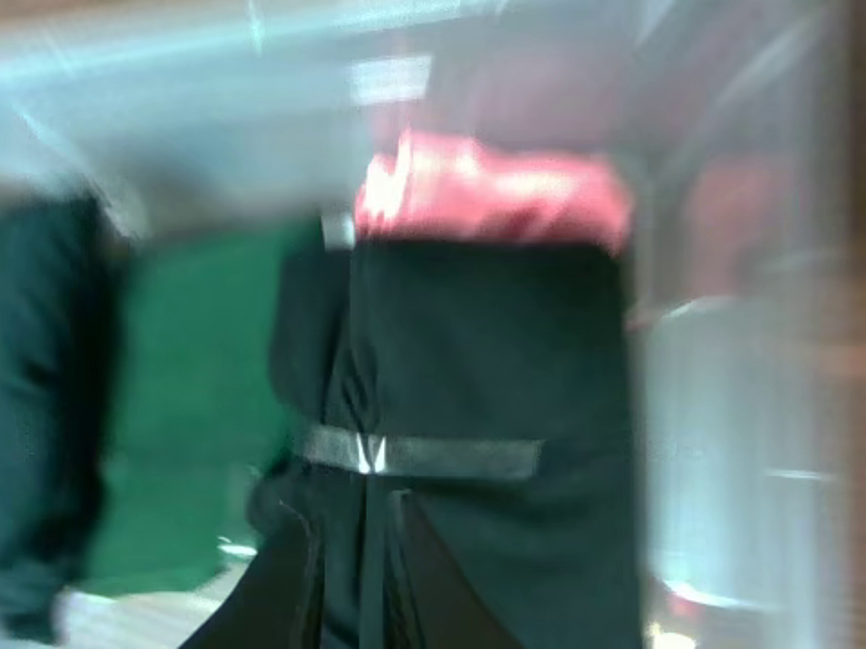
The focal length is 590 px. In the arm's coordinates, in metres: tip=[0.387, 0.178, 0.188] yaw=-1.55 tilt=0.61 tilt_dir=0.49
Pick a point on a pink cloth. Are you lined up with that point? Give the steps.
Pink cloth: pixel (457, 191)
Spot straight below the gripper: (452, 457)
Error right in the image ≈ 0.000 m
Error up in the image ≈ 0.102 m
Image right, in the arm's axes = (cos(yaw), sin(yaw)) = (cos(-1.55), sin(-1.55)) = (0.021, -1.000)
Image up, in the arm's axes = (-sin(yaw), cos(yaw)) = (1.000, 0.021)
Move = error right × image right + error up × image up = 0.000 × (0.021, -1.000) + 0.102 × (1.000, 0.021) = (0.102, 0.002) m
Goal = tip + move = (0.387, 0.178) + (0.102, 0.002) = (0.489, 0.180) m
Distance to move = √(0.102² + 0.002²) = 0.102 m
Lined up (within 0.02 m)? 0.102 ≥ 0.02, so no
